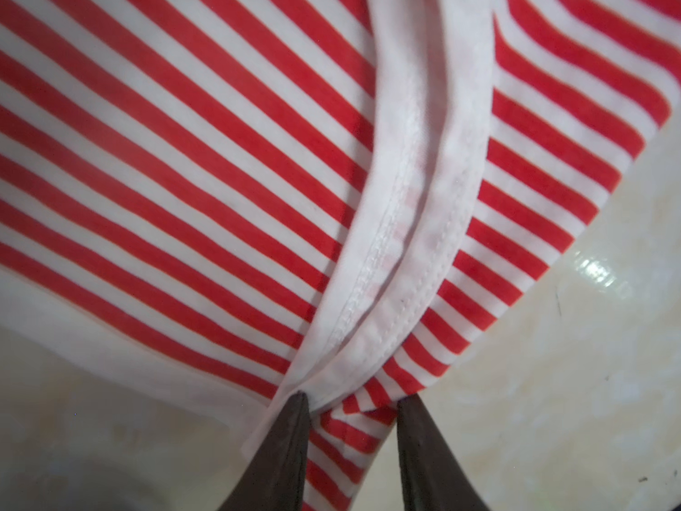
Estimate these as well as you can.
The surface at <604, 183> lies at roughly 7.8 cm from the camera.
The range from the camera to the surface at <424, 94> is 7.0 cm.
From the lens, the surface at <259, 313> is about 8.8 cm away.
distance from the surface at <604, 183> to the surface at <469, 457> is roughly 10.2 cm
